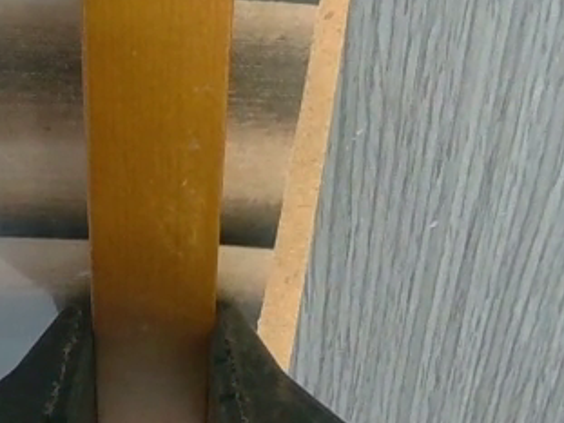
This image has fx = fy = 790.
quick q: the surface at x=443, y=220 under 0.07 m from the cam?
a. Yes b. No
b. No
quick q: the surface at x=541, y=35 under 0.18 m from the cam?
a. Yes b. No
a. Yes
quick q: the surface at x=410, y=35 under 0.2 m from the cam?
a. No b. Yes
b. Yes
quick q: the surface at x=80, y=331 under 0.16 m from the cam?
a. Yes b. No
a. Yes
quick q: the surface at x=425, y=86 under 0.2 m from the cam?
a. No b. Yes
b. Yes
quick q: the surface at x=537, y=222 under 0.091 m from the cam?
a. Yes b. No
b. No
